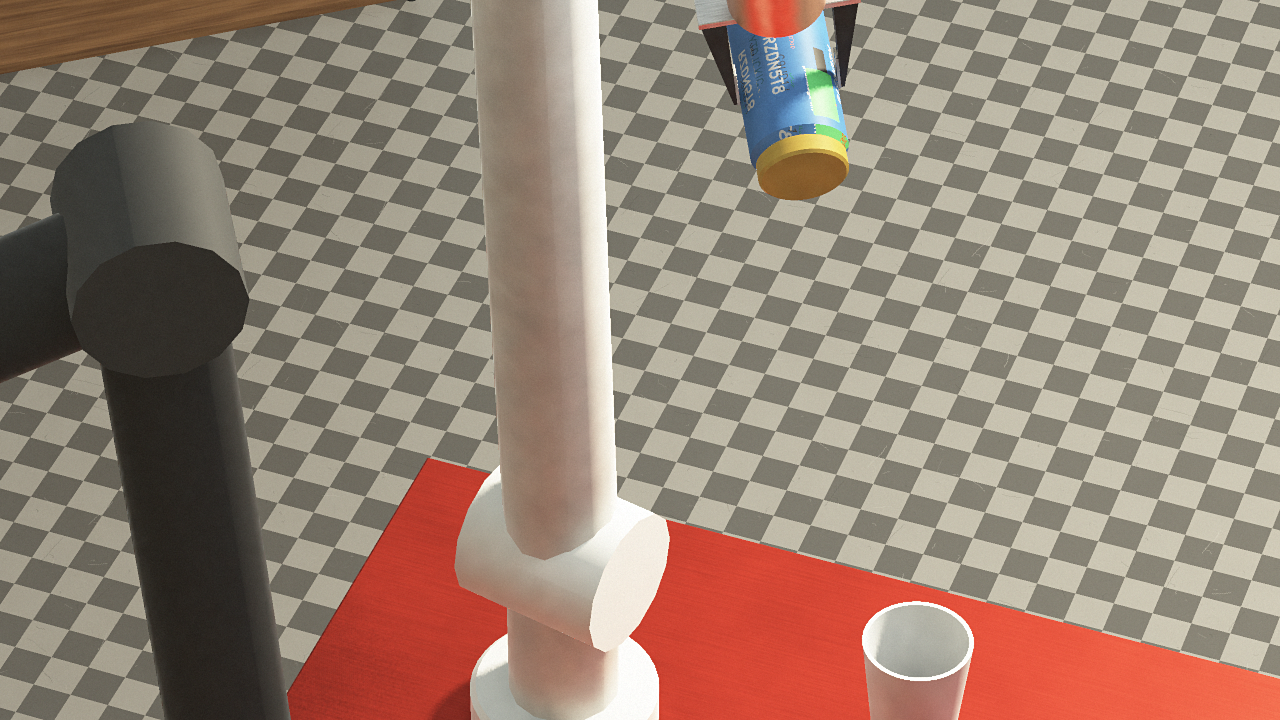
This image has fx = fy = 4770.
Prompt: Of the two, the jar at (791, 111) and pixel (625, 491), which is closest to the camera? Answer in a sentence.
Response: It looks like the jar at (791, 111) is nearer.

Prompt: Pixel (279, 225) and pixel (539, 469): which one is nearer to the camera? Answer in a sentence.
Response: It's pixel (539, 469).

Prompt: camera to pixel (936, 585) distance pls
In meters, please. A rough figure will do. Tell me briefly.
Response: About 4.4 m from the camera.

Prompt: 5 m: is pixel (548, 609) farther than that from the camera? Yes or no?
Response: no

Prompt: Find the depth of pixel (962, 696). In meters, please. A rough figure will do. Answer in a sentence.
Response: It's roughly 3.2 m from the lens.

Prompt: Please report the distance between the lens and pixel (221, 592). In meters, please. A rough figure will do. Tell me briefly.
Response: Approximately 2.6 m.

